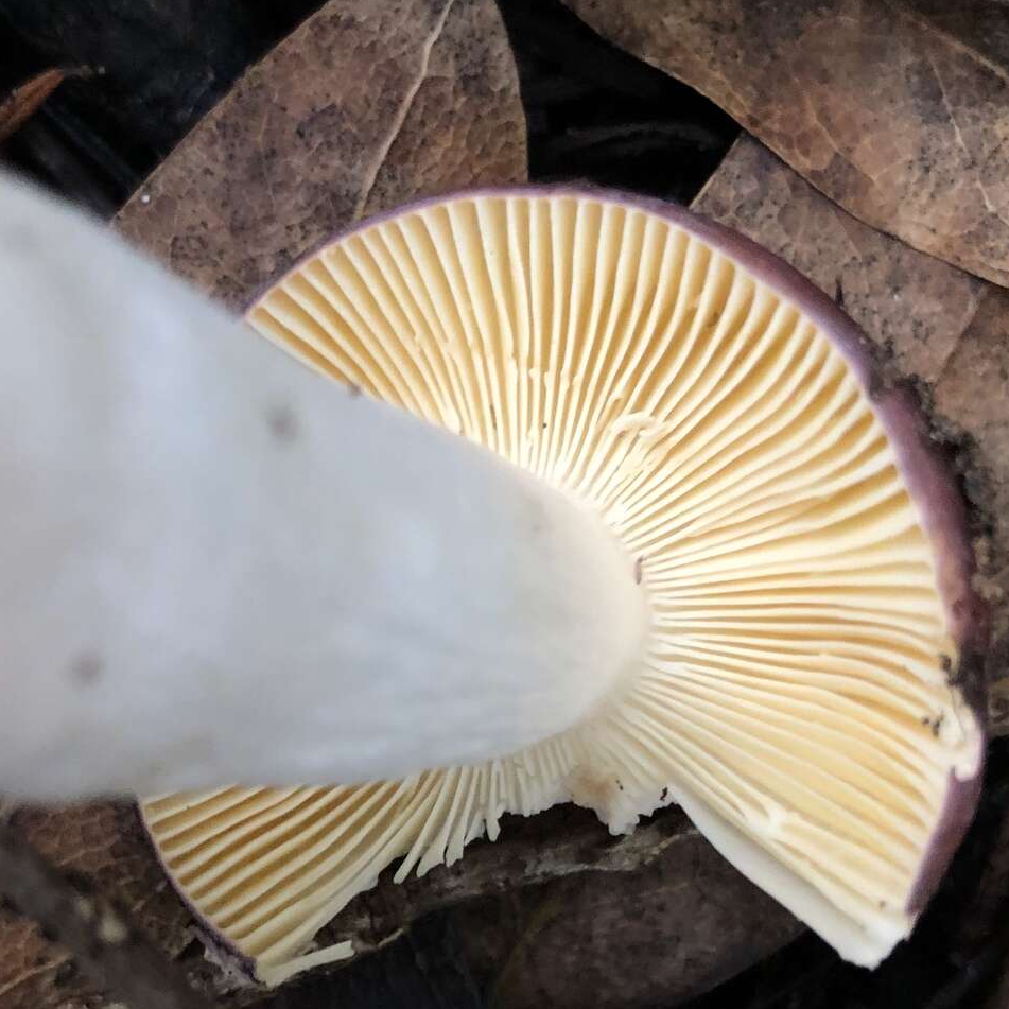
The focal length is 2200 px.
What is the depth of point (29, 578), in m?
0.104
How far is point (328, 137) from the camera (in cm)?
17.7
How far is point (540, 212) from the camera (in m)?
0.156
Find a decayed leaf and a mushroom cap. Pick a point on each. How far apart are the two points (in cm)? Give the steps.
Decayed leaf: pixel (231, 237), depth ≈ 17.7 cm
Mushroom cap: pixel (718, 546), depth ≈ 16.0 cm
Offset in the image plane ≈ 4.5 cm
Depth offset = 17.7 − 16.0 = 1.7 cm
Distance = √(offset in the image plane² + depth offset²) = √(4.5² + 1.7²) = 4.8 cm
